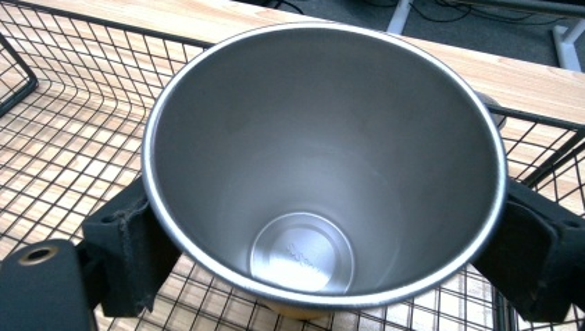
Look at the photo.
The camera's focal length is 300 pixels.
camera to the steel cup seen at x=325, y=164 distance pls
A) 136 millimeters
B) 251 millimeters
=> A
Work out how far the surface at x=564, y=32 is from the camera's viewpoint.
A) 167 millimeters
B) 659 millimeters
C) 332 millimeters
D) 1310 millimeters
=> D
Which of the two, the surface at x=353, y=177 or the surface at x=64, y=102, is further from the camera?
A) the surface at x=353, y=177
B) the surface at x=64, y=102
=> B
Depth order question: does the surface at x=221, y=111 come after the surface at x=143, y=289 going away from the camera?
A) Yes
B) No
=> A
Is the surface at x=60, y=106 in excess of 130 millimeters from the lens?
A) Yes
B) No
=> A
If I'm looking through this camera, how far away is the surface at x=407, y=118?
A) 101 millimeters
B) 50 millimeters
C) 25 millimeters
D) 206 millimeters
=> A
